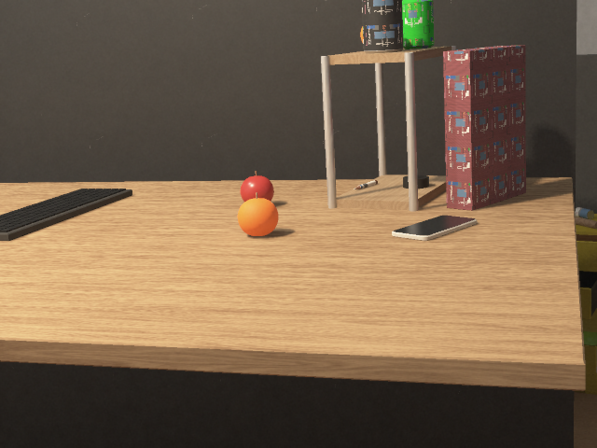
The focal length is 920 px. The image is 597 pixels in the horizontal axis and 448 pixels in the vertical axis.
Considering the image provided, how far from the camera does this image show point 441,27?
7.038 ft

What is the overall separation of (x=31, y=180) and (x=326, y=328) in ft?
5.478

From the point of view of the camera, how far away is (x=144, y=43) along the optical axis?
2.351 meters

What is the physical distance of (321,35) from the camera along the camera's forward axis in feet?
7.299

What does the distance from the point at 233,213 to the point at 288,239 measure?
0.270 meters

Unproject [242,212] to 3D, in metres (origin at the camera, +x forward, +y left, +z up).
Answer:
(1.527, 0.093, 0.019)

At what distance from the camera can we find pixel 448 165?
5.487ft

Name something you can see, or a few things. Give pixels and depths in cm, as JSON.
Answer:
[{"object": "keyboard", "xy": [56, 210], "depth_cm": 179.9}, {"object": "phone", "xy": [434, 228], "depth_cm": 149.8}]

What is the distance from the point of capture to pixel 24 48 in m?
2.443

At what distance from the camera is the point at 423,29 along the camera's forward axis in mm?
1805

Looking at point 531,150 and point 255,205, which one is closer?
point 255,205

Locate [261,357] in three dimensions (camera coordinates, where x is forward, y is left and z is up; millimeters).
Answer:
(1002, 40, -144)

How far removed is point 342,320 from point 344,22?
1.270 m

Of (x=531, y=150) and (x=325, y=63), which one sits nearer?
(x=325, y=63)

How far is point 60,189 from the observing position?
7.094 feet

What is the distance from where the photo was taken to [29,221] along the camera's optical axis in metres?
1.699

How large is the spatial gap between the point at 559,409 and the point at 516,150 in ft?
2.689

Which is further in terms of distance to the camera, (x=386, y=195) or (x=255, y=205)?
(x=386, y=195)
